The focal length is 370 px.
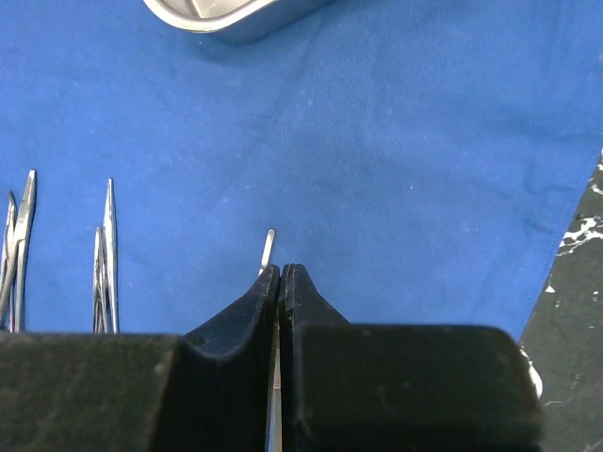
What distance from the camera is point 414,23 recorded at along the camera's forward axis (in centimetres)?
17.1

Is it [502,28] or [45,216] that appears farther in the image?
[45,216]

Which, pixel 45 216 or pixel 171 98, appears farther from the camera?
pixel 45 216

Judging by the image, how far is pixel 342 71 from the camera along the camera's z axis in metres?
0.180

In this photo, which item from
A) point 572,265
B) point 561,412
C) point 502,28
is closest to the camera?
point 561,412

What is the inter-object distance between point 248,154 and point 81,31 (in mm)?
111

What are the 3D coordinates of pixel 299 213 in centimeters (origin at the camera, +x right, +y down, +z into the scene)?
(-0.2, -0.9, 19.7)

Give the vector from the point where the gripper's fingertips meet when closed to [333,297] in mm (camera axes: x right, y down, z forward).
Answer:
(25, 20, 54)

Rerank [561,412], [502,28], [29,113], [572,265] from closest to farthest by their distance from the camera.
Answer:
[561,412] → [502,28] → [572,265] → [29,113]

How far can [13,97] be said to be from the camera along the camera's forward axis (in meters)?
0.208

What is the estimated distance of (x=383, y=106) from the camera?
180 mm

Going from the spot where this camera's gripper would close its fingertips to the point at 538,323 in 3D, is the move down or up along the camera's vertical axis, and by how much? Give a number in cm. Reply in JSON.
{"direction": "down", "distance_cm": 3.3}

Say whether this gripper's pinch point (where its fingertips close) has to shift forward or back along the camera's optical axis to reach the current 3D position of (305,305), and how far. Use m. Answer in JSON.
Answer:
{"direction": "back", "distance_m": 0.053}

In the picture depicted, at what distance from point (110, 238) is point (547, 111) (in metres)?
0.238

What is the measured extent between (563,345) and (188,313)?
20.8 cm

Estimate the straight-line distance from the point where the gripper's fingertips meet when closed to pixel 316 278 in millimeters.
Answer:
56

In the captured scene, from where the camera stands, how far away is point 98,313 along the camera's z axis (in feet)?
0.744

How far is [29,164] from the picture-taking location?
215 mm

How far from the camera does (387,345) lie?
0.033m

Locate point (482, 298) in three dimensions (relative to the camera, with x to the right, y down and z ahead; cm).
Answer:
(9.3, 3.5, 19.0)

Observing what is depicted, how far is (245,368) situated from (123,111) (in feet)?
0.594

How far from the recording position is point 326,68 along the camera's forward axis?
0.181m

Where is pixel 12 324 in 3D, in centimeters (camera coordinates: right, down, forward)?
(-18.7, 6.1, 23.6)

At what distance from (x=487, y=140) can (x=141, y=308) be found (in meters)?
0.211

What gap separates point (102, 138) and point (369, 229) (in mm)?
156

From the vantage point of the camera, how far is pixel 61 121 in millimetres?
207

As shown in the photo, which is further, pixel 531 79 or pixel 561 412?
pixel 531 79
